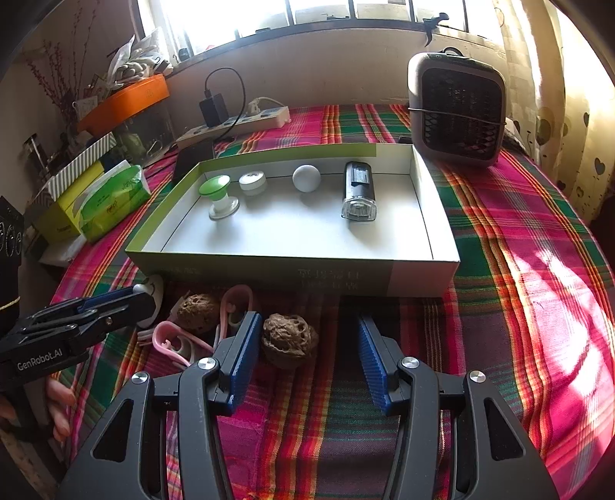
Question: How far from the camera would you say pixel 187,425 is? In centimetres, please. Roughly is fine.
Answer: Pixel 187,425 sits about 5 cm away.

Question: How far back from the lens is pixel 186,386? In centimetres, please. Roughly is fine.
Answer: I'd estimate 6 cm.

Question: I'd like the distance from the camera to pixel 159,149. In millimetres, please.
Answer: Looks like 498 mm.

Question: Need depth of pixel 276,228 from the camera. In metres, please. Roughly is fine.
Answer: I'd say 0.19 m.

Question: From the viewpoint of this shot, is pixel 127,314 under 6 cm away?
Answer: no

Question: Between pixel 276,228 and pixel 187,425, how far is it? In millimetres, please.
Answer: Just about 163 mm.

